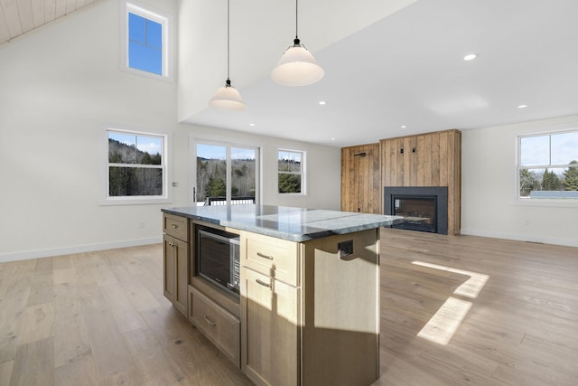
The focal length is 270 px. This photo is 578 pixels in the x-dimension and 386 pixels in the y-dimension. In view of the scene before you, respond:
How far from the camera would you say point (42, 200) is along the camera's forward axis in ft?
13.5

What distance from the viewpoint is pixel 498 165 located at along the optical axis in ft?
18.6

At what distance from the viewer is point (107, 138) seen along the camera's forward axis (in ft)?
15.4

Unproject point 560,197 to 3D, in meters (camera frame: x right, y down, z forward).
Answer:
(5.15, 0.09, 5.05)

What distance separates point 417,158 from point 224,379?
250 inches

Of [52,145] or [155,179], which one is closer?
[52,145]

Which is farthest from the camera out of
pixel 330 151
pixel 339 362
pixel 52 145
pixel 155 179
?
pixel 330 151

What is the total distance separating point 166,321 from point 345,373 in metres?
1.53

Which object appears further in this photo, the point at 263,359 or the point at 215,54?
the point at 215,54

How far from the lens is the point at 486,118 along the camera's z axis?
5.12 metres

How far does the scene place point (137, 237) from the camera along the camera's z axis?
4988 millimetres

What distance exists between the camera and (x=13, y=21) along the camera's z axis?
3.42m

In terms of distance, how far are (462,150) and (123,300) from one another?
6.99 m

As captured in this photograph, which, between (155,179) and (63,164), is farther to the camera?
(155,179)

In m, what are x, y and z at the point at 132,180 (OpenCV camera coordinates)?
(-2.97, -0.24, 5.05)

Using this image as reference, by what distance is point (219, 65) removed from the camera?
13.8ft

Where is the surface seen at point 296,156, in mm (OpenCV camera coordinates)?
(229, -1078, 7930)

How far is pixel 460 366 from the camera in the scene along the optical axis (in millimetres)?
1586

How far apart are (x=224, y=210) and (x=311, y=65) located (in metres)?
1.30

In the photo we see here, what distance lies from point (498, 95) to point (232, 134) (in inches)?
197

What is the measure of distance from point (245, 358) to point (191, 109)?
181 inches

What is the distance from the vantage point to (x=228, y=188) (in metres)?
6.38

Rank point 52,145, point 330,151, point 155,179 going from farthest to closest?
point 330,151, point 155,179, point 52,145
